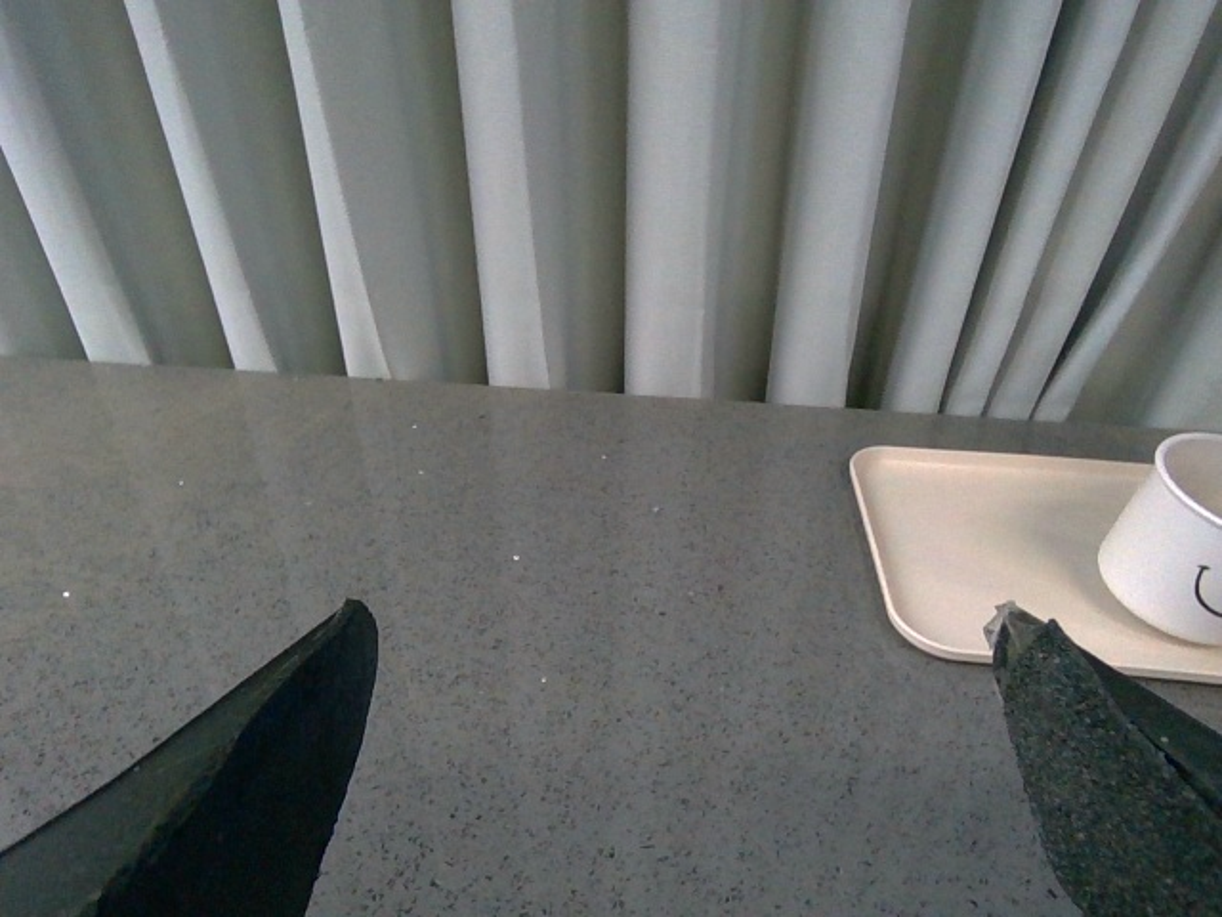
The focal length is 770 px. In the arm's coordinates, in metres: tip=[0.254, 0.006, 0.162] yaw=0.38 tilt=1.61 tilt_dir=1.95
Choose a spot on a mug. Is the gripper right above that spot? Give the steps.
Mug: pixel (1159, 554)
Spot straight below the gripper: below the picture
Gap right in the picture ~ 0.295 m
Gap up in the picture ~ 0.261 m
Picture right, in the arm's axes = (cos(yaw), sin(yaw)) = (cos(0.38), sin(0.38)) = (0.929, 0.371)
Picture up, in the arm's axes = (-sin(yaw), cos(yaw)) = (-0.371, 0.929)
Move = gap right * picture right + gap up * picture up = 0.295 * (0.929, 0.371) + 0.261 * (-0.371, 0.929) = (0.177, 0.352) m
Goal = tip + move = (0.254, 0.006) + (0.177, 0.352) = (0.431, 0.358) m
Distance to move = sqrt(0.177**2 + 0.352**2) = 0.394 m
Lined up (within 0.02 m)? 0.394 >= 0.02, so no
